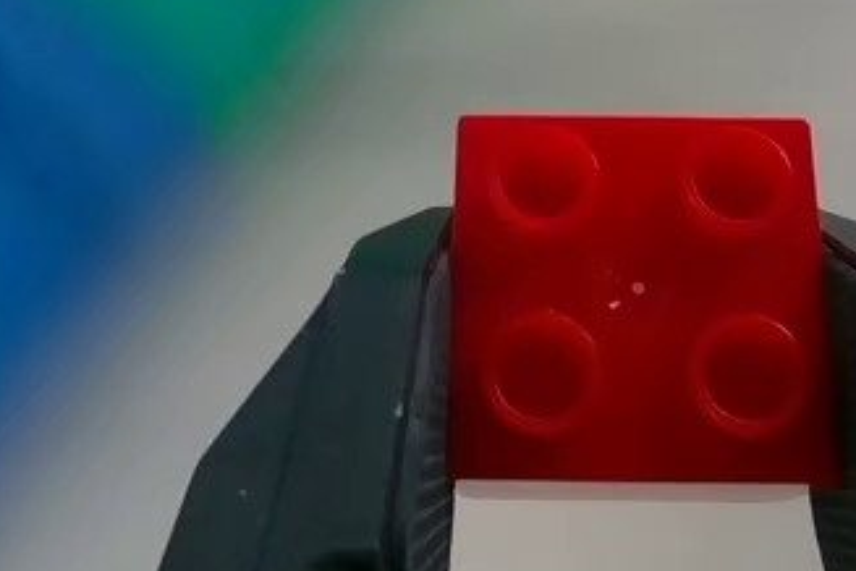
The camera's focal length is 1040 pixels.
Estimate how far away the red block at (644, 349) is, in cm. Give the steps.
Actual size: about 3.1 cm
Edges: (643, 484), (648, 117)
Apparent size = sqrt((648 - 643)^2 + (484 - 117)^2) = 367 px
Distance = focal length * actual size / apparent size = 1040 * 3.1 / 367 = 8.8 cm
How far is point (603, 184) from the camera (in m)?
0.091
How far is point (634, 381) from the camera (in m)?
0.085
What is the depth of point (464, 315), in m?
0.088
